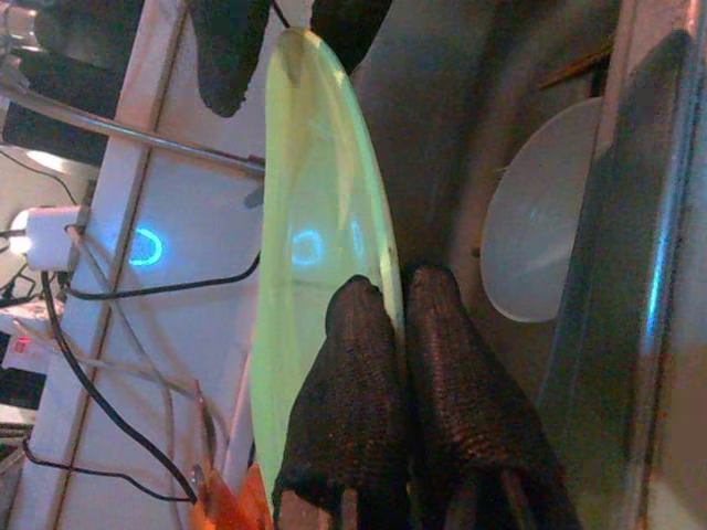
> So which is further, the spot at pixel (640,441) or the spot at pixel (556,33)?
the spot at pixel (556,33)
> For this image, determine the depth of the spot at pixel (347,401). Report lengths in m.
0.064 metres
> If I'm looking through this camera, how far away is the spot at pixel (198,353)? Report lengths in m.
0.537 metres
